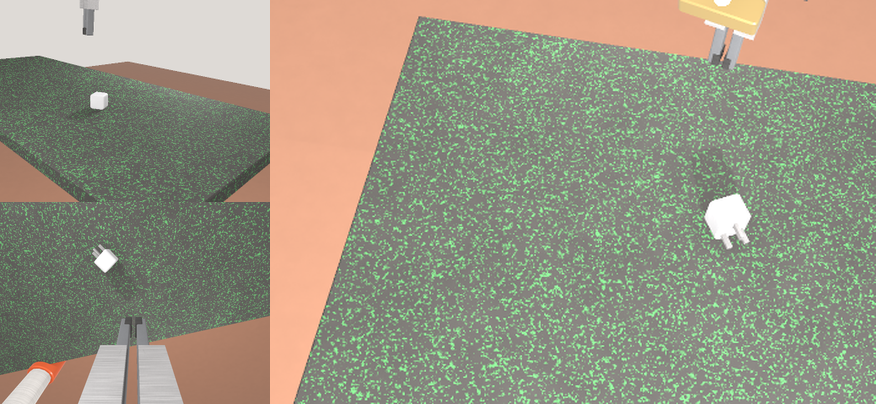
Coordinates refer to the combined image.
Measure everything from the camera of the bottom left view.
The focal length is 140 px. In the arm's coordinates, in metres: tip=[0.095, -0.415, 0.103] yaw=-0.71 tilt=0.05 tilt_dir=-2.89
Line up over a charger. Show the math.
Charger: at (104, 259)
Where the gripper would land: (136, 282)
Error right in the picture ~ -0.068 m
Error up in the picture ~ 0.060 m
Picture right, in the arm's axes = (cos(yaw), sin(yaw)) = (cos(-0.71), sin(-0.71)) = (0.758, -0.652)
Picture up, in the arm's axes = (-sin(yaw), cos(yaw)) = (0.652, 0.758)
Move = error right * picture right + error up * picture up = -0.068 * (0.758, -0.652) + 0.060 * (0.652, 0.758) = (-0.012, 0.090) m
Goal = tip + move = (0.095, -0.415) + (-0.012, 0.090) = (0.083, -0.325) m
Length of the move = sqrt((-0.012)**2 + 0.090**2) = 0.091 m
Already lined up (within 0.02 m)? 0.091 >= 0.02, so no
